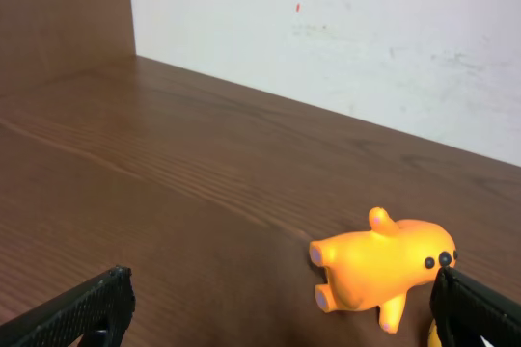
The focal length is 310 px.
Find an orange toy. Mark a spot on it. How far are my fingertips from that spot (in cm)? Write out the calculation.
Where the fingertips would meet: pixel (275, 284), depth ~ 9.5 cm
Orange toy: pixel (382, 260), depth ~ 24.5 cm
Ahead = object depth - fingertip depth = 24.5 - 9.5 = 15.0 cm
Right of the fingertips ~ 8.2 cm
Down from the fingertips ~ 3.4 cm
Distance = sqrt(ahead**2 + right**2 + down**2) = sqrt(15.0**2 + 8.2**2 + 3.4**2) = 17.4 cm
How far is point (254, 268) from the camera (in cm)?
29.5
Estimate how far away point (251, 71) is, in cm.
63.4
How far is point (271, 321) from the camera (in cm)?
25.6
